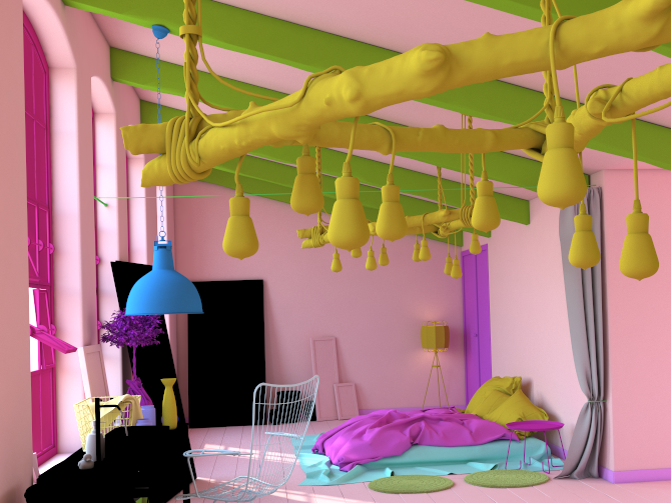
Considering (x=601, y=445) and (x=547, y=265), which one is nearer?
(x=601, y=445)

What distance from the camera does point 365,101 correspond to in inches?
79.1

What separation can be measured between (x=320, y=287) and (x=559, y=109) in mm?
12183

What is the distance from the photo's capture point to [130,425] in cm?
602

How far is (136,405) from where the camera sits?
6.04 m

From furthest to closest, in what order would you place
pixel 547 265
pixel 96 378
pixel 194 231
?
pixel 194 231 > pixel 547 265 > pixel 96 378

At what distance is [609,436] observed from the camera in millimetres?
8123

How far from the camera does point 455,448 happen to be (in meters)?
9.37

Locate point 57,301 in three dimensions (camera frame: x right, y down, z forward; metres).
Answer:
(-2.01, 0.37, 6.59)

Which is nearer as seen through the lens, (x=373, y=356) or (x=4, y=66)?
(x=4, y=66)

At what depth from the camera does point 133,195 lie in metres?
10.5

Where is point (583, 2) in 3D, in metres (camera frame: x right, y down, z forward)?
(1.23, -1.24, 4.39)

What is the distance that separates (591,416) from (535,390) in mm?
2094

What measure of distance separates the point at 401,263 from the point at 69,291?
8055mm

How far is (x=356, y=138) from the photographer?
277 cm

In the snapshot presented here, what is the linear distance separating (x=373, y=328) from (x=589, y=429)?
5.96 meters

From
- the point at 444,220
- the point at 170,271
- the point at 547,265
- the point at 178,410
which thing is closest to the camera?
the point at 170,271

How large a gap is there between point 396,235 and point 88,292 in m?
4.57

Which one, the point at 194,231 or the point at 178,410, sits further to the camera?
the point at 194,231

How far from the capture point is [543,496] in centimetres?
759

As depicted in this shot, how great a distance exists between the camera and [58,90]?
264 inches

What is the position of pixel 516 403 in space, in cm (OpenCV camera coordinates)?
(205, 172, 989)

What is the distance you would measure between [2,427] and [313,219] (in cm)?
972
